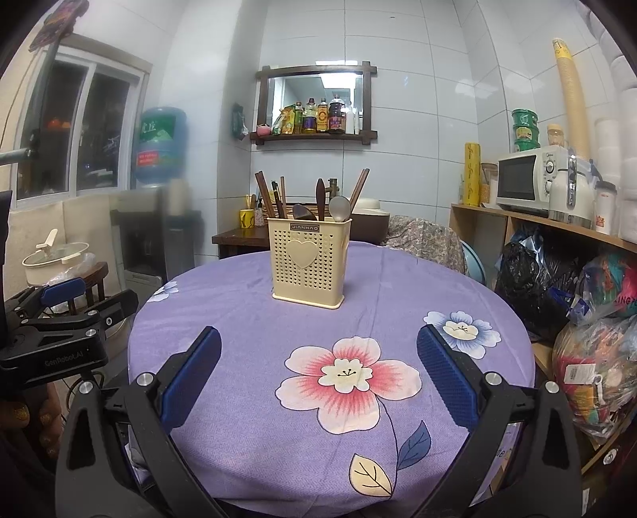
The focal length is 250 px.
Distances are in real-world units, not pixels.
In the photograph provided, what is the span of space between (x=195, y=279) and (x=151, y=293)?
0.706 m

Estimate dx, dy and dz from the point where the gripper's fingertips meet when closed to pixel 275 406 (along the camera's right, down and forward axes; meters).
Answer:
(-0.045, 0.115, 0.085)

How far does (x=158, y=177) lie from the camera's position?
95.2cm

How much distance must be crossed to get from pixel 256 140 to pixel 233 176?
0.306m

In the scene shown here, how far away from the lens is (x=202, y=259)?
1230 millimetres

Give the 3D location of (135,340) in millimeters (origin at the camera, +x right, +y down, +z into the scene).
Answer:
(-279, 126, 281)

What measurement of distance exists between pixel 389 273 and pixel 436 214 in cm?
99.8

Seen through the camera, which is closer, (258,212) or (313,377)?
(313,377)

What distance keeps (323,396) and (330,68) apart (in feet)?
5.382

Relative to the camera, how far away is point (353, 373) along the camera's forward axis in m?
0.268

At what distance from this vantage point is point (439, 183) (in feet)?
4.388

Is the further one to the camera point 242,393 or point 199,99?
point 199,99

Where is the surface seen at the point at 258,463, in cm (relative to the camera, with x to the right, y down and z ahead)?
(-4.9, 17.0, 14.5)

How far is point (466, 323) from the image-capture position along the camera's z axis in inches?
14.36

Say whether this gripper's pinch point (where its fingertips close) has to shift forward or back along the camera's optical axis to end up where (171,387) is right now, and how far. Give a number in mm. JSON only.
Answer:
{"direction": "back", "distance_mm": 66}

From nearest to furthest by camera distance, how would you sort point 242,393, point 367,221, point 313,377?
point 242,393
point 313,377
point 367,221

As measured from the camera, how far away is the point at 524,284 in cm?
57.2

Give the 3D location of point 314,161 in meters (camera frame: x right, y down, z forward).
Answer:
(-0.025, -0.583, 1.418)

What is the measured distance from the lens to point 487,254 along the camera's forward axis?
1.177m

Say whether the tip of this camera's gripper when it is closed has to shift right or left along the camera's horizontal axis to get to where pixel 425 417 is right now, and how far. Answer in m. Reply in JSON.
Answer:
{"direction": "right", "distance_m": 0.107}

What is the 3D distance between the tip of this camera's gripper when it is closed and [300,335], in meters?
0.236

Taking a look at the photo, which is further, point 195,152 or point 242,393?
point 195,152

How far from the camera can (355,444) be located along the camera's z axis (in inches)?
6.69

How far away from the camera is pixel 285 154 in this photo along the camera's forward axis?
1.429 meters

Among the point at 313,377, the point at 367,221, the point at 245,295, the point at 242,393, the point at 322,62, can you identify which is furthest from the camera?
the point at 322,62

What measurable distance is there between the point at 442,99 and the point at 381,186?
75.3 cm

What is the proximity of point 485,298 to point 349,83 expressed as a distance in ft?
4.758
